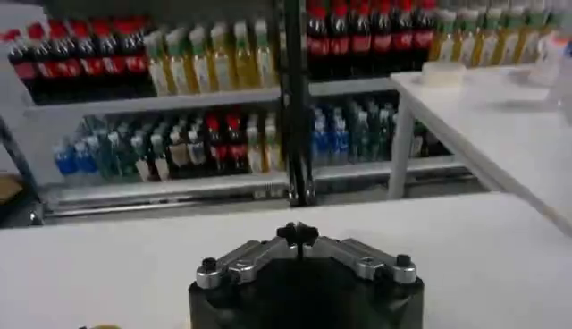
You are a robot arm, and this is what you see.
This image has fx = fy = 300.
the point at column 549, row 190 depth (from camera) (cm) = 35.4
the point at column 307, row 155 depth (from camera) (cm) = 108.3
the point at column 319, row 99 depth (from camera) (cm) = 125.4
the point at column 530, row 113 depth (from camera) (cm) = 56.2
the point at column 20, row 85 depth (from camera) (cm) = 101.6
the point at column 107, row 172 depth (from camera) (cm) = 113.7
